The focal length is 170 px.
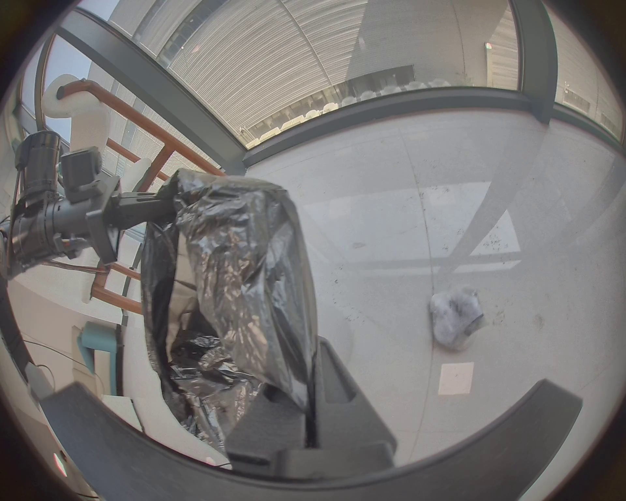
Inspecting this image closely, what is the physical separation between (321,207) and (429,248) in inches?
12.42

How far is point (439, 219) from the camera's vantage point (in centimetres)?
32.7

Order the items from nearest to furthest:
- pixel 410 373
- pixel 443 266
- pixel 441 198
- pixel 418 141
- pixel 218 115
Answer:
1. pixel 410 373
2. pixel 443 266
3. pixel 441 198
4. pixel 418 141
5. pixel 218 115

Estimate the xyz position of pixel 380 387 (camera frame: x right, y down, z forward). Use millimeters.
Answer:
(136, 266, 261)

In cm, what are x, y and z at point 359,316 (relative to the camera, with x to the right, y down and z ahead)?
(10.1, 13.9, 33.8)

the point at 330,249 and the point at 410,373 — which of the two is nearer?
the point at 410,373

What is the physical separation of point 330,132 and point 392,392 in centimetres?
87.3

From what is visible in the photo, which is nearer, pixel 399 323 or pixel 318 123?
pixel 399 323

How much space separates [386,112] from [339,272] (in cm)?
63.2

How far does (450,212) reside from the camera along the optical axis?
318mm

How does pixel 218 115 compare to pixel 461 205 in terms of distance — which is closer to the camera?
pixel 461 205

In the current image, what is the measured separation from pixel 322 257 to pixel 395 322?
229 mm

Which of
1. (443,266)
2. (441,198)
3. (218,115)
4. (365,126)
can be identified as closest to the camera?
(443,266)

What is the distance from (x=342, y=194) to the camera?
0.485 metres

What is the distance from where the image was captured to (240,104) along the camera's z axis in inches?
23.81

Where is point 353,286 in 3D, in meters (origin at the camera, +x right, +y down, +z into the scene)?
(0.093, 0.079, 0.370)

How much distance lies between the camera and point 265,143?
2.535ft

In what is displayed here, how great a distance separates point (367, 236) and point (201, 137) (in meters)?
0.849

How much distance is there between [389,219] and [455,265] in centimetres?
18.4

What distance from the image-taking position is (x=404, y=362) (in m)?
0.262

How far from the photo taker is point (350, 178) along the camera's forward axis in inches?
19.47

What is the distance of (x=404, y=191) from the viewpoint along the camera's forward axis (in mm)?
393

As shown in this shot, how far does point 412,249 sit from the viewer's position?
337 millimetres
